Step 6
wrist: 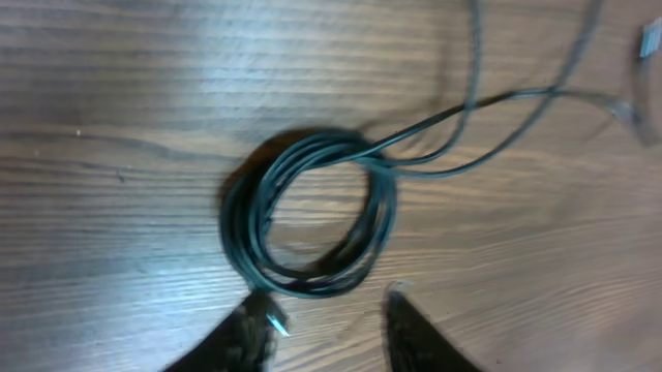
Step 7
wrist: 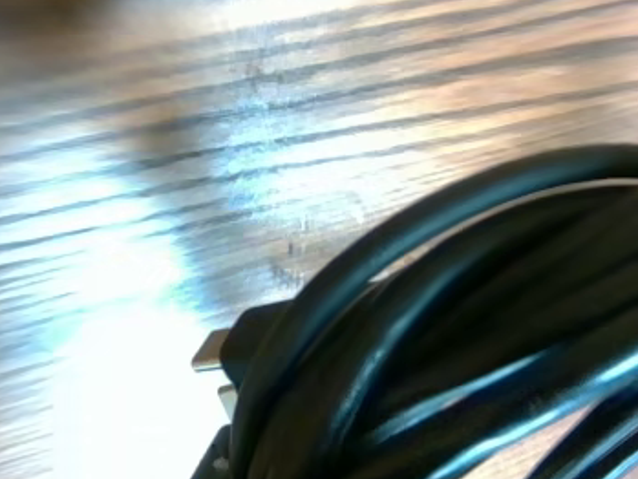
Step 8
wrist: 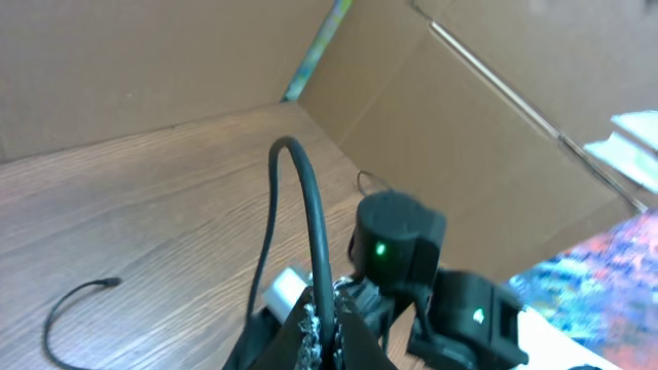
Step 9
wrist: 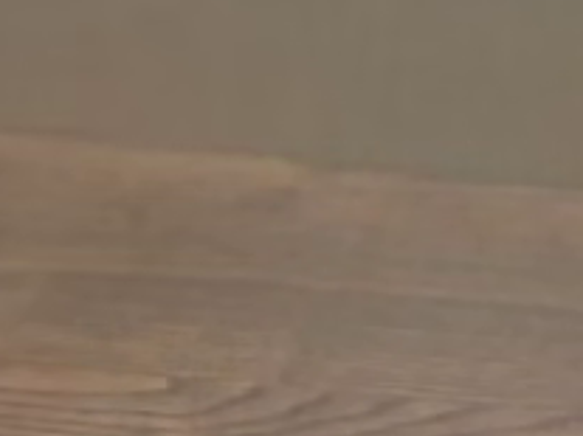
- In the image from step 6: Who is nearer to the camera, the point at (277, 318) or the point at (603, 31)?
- the point at (277, 318)
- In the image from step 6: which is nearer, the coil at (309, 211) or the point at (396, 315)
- the point at (396, 315)
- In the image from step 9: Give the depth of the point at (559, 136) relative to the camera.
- 23.8 inches
